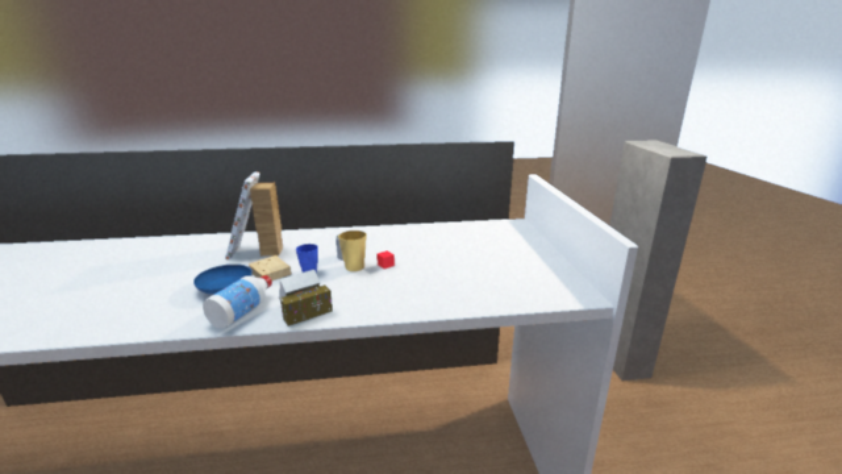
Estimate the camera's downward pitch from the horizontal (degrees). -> 23 deg.
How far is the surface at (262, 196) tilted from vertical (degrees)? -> 0 deg.
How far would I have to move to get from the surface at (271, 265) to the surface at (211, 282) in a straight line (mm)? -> 140 mm.
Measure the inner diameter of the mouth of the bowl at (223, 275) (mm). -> 121 mm.
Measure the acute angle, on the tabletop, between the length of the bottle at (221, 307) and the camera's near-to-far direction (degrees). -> 24 deg.
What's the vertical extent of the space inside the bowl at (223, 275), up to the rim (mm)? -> 24 mm.
